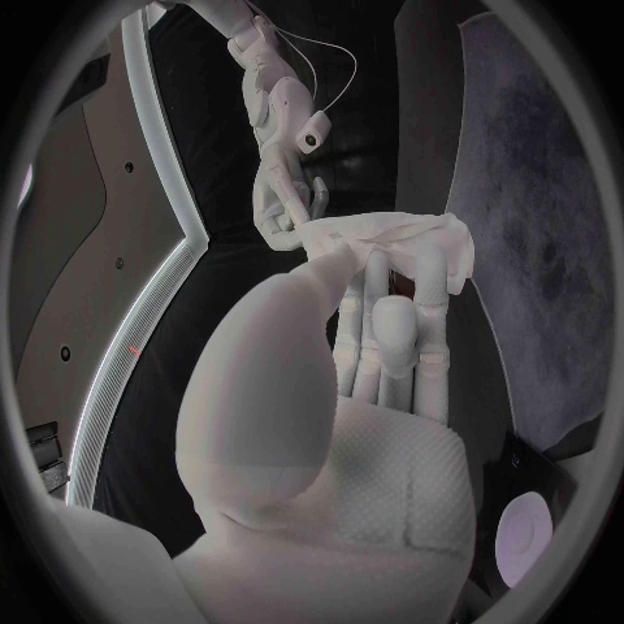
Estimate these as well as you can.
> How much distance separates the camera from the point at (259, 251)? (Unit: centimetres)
115.7
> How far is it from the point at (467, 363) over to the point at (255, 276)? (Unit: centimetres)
104.0
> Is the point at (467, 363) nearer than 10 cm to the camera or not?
no
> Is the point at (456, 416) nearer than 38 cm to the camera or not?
yes
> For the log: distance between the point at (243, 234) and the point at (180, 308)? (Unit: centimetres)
68.4
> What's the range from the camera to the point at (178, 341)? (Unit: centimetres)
89.4
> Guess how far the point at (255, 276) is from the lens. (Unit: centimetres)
102.5
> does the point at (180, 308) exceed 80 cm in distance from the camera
yes
